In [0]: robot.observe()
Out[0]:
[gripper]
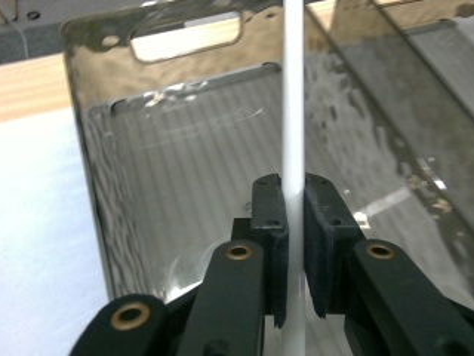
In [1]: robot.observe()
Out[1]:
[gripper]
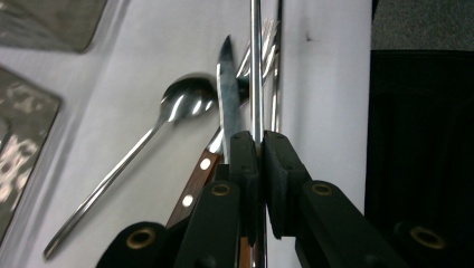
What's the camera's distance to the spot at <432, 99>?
23.7cm
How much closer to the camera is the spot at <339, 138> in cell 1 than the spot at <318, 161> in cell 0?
7.3cm
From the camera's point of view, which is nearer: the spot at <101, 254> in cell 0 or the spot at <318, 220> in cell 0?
the spot at <318, 220> in cell 0
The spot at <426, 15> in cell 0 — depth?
30.7cm
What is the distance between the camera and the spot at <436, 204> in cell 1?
18.4cm
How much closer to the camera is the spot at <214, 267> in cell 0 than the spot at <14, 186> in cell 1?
11.4cm
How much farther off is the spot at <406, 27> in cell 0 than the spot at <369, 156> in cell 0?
12.1cm
